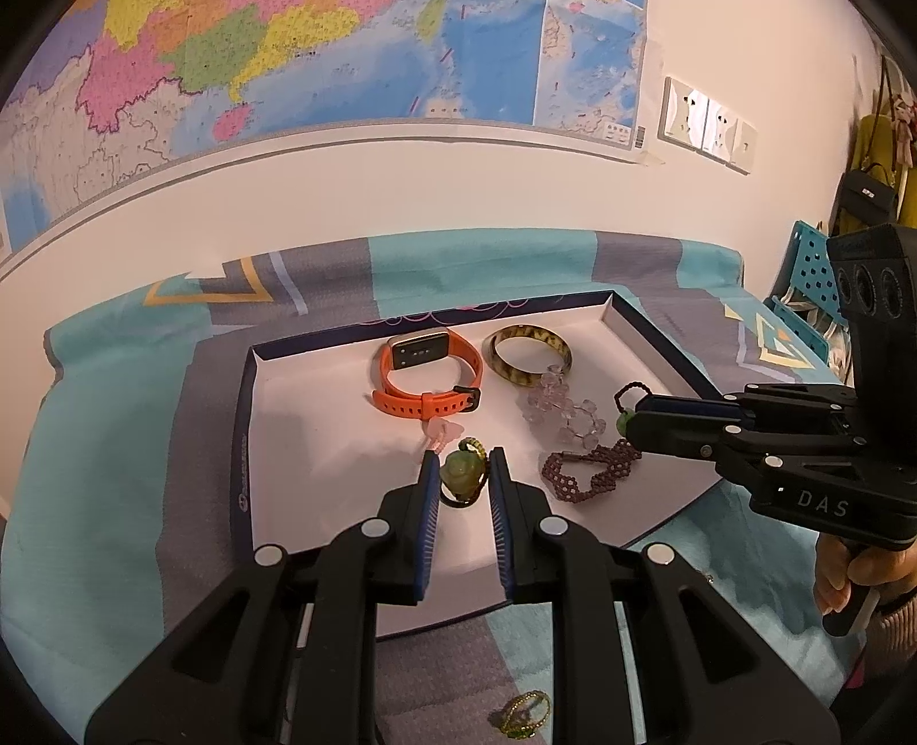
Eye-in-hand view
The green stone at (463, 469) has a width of 1.4 cm.
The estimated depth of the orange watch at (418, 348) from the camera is 23.2 cm.
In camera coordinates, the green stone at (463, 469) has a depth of 11.7 cm.
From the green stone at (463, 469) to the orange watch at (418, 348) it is 12.9 cm.
